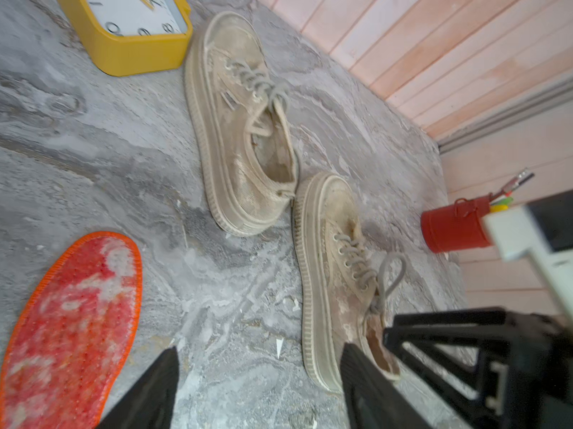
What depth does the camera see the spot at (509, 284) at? Roughly 62.0 centimetres from the viewpoint.
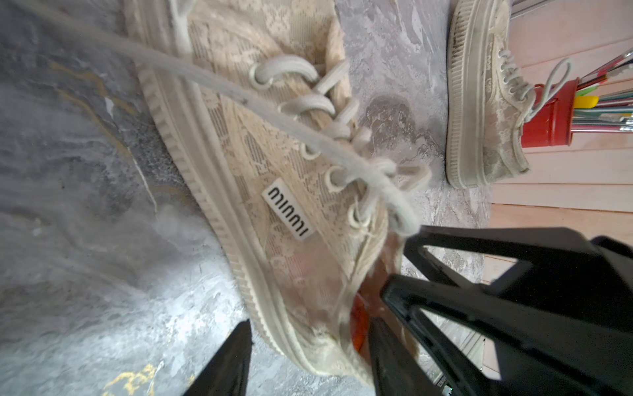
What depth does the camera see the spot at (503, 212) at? Roughly 57.1 centimetres from the viewpoint.
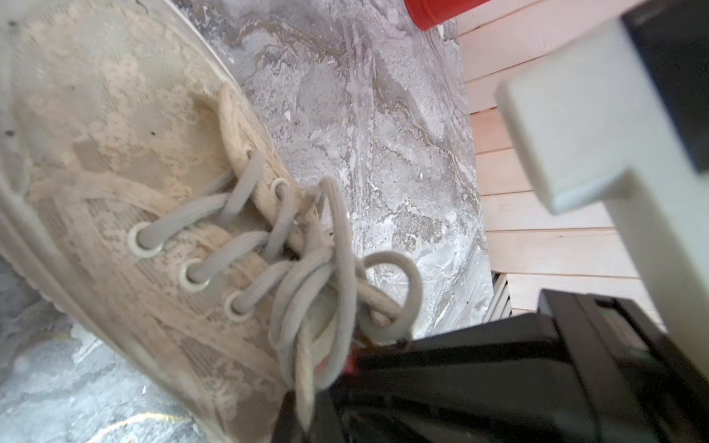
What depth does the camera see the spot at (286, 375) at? Roughly 8.6 centimetres from the viewpoint.
